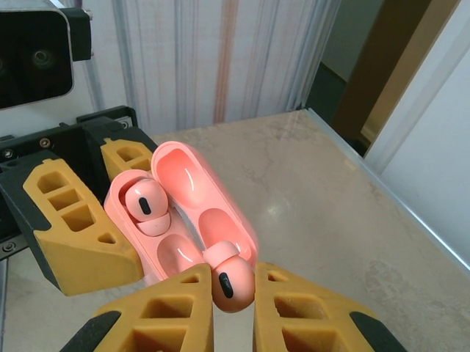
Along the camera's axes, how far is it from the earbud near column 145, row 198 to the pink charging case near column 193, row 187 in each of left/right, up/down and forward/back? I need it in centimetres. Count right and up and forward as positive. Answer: 1.6, 0.3, 1.2
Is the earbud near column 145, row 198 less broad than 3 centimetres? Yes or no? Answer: Yes
